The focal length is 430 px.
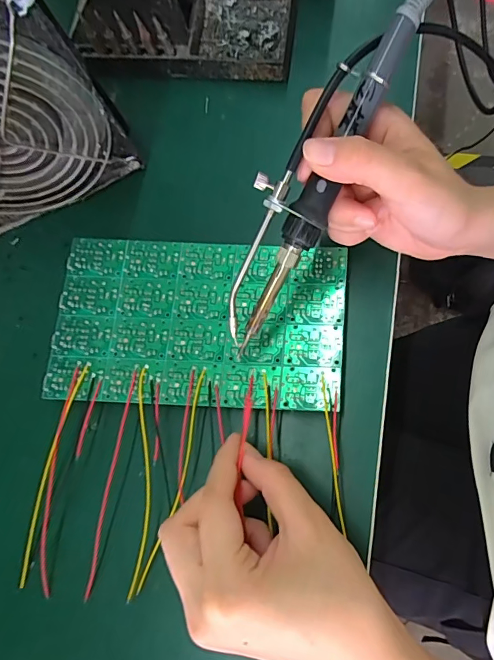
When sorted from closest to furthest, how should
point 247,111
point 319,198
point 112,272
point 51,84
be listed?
1. point 319,198
2. point 51,84
3. point 112,272
4. point 247,111

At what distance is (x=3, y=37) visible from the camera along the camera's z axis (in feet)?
0.794

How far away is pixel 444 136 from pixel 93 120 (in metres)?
1.158

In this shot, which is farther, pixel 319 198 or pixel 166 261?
pixel 166 261

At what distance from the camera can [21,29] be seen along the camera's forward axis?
0.799ft

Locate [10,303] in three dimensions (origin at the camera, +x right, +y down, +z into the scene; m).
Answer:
(-0.146, -0.015, 0.326)

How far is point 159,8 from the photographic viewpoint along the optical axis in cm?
31.7

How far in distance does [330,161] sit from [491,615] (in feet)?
1.139

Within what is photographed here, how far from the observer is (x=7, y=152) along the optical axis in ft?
0.951

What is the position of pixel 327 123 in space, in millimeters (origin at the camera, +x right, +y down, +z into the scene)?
(45, -104, 222)

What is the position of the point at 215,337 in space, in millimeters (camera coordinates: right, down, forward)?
(-13, 6, 269)

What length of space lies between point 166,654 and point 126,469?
0.103 meters

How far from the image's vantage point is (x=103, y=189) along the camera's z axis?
1.100 feet

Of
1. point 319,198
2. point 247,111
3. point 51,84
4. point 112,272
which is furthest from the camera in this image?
point 247,111

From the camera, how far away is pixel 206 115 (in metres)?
0.338

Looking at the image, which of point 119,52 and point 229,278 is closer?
point 229,278

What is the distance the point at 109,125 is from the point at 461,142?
1.160 meters

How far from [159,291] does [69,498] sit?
132 mm

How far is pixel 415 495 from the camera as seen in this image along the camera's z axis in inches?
13.46

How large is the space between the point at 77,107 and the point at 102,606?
0.280 metres

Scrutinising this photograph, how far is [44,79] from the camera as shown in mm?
260

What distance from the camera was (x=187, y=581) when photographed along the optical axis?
195mm

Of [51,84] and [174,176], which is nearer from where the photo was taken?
[51,84]
